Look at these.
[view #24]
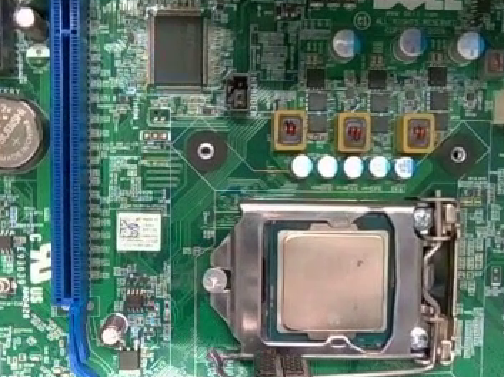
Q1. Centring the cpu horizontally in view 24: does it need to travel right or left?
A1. left

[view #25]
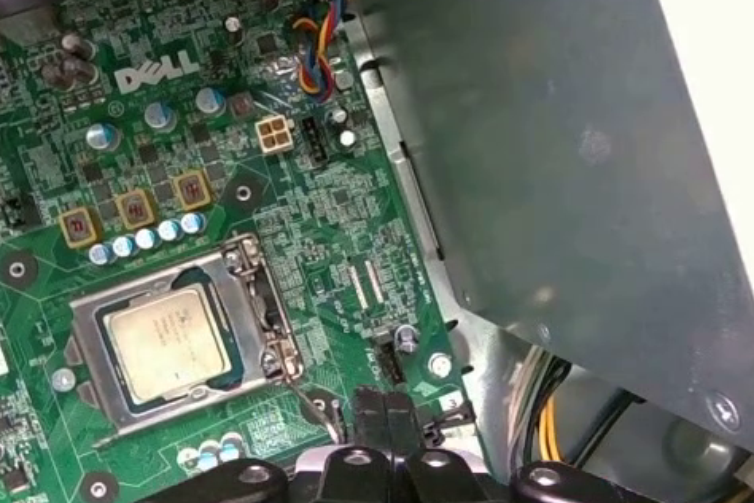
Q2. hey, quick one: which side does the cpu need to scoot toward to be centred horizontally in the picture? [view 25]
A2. right

